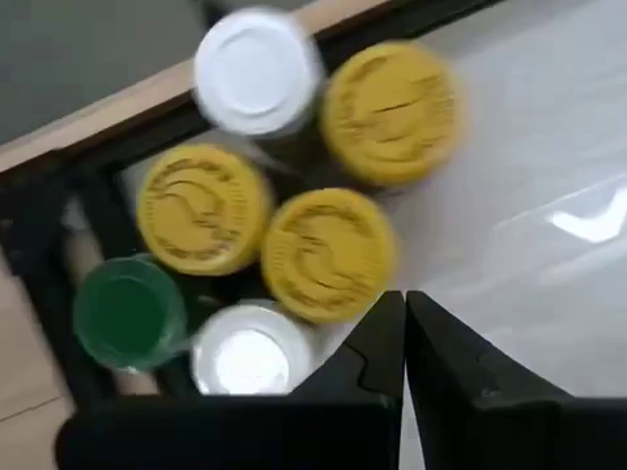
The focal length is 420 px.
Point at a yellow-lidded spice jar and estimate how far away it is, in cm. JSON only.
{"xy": [389, 110], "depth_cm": 15.1}
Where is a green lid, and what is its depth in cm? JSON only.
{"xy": [128, 320], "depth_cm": 16.3}
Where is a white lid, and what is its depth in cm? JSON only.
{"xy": [256, 58], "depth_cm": 14.9}
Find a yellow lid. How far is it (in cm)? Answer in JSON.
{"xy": [204, 201], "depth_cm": 15.1}
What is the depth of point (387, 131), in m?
0.150
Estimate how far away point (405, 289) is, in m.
0.261
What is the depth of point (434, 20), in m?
0.243
